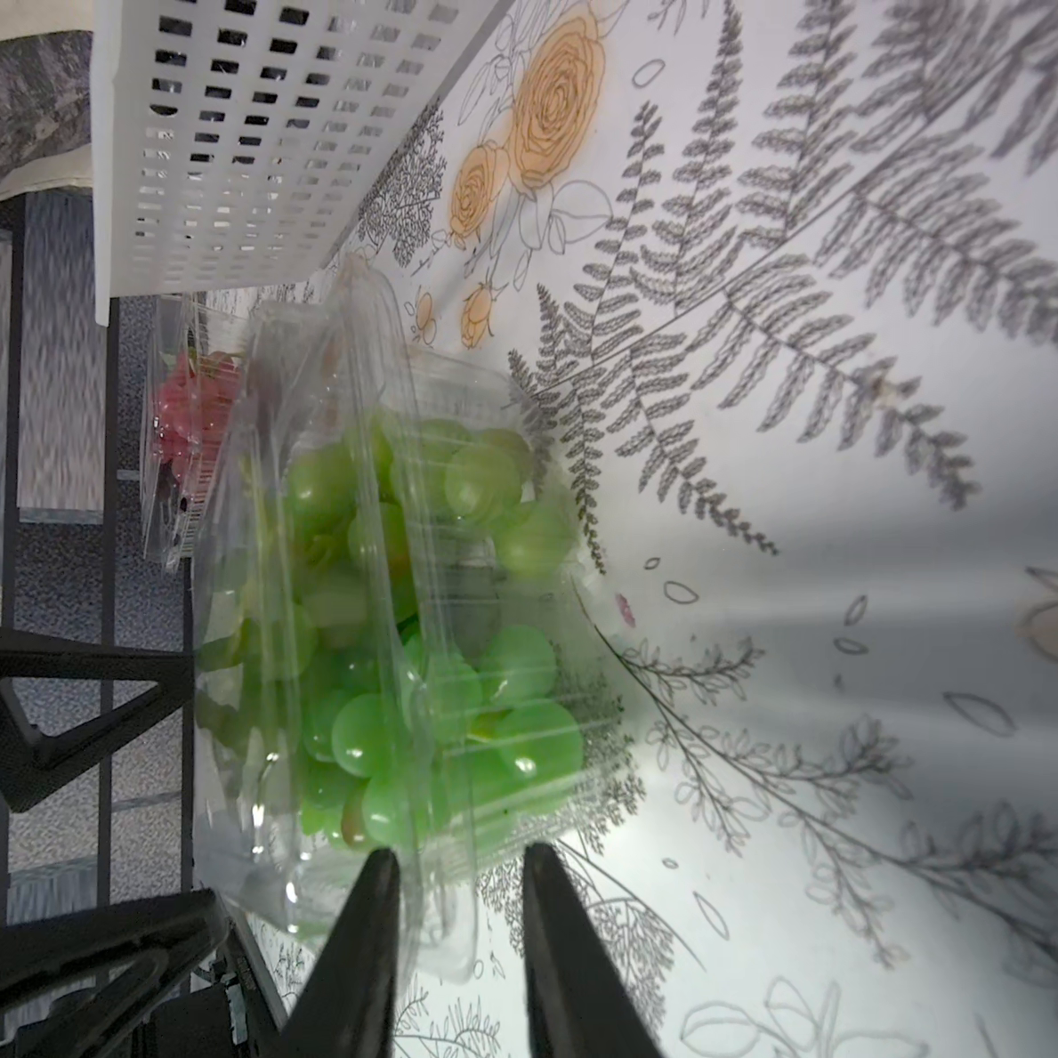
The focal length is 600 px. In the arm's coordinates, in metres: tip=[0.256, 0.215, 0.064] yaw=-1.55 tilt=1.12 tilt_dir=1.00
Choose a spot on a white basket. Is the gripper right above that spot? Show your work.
White basket: at (258, 105)
Going straight down, the gripper lands at: (691, 813)
Error right in the picture ≈ -0.105 m
Error up in the picture ≈ 0.184 m
Picture right, in the arm's axes = (cos(yaw), sin(yaw)) = (cos(-1.55), sin(-1.55)) = (0.021, -1.000)
Picture up, in the arm's axes = (-sin(yaw), cos(yaw)) = (1.000, 0.021)
Move = error right × picture right + error up × picture up = -0.105 × (0.021, -1.000) + 0.184 × (1.000, 0.021) = (0.182, 0.109) m
New position = tip + move = (0.256, 0.215) + (0.182, 0.109) = (0.438, 0.324) m
Length of the move = √(0.182² + 0.109²) = 0.212 m
Lined up (within 0.02 m)? 0.212 ≥ 0.02, so no
